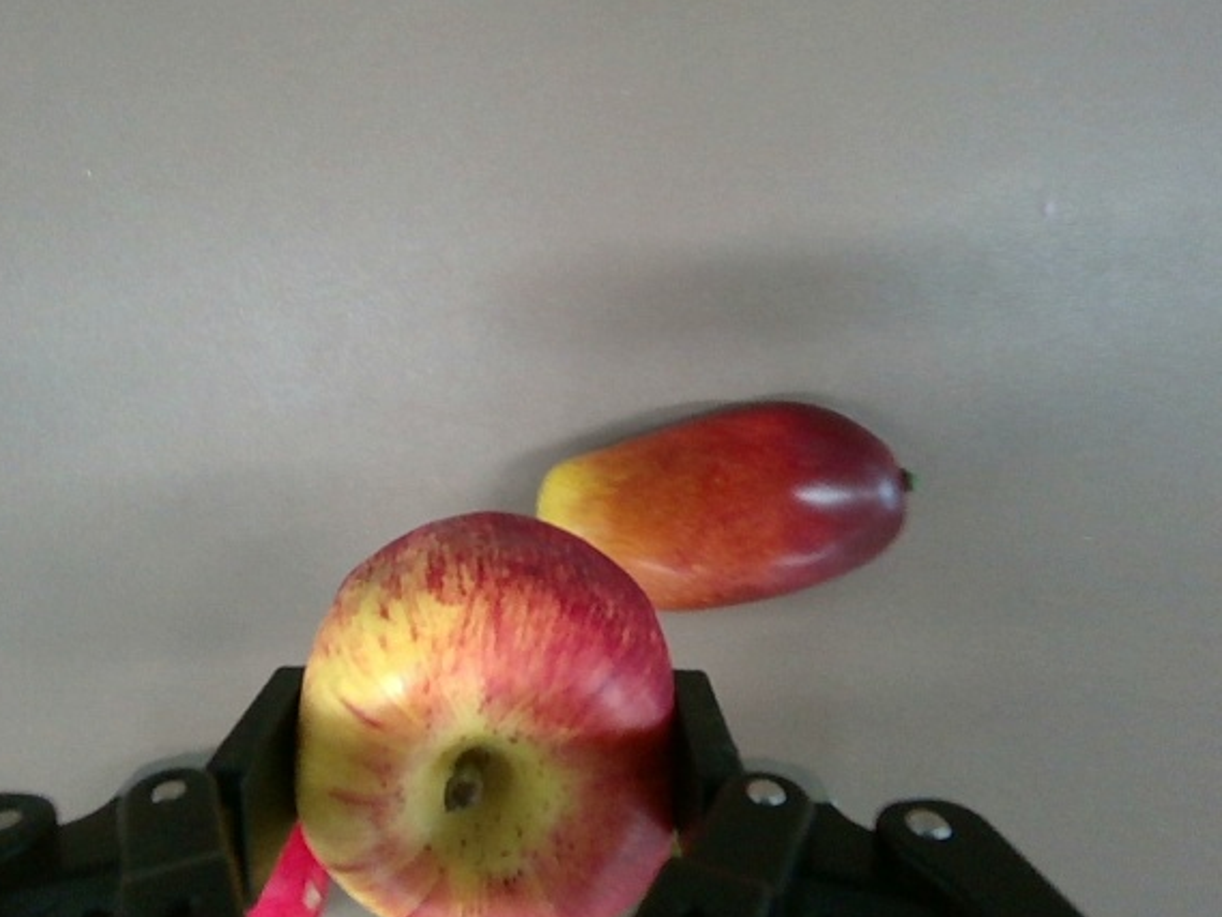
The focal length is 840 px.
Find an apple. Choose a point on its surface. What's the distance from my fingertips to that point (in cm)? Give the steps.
Where the fingertips would meet: at (489, 733), depth ≈ 16.4 cm
Apple: at (488, 683), depth ≈ 13.0 cm
Forward = object depth - fingertip depth = 13.0 - 16.4 = -3.4 cm
Right of the fingertips ≈ 0.2 cm
Down from the fingertips ≈ -2.1 cm
Straight-line distance = √(forward² + right² + down²) = √((-3.4)² + 0.2² + (-2.1)²) = 4.0 cm
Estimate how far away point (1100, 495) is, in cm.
30.8
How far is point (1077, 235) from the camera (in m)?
0.297
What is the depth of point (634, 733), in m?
0.135
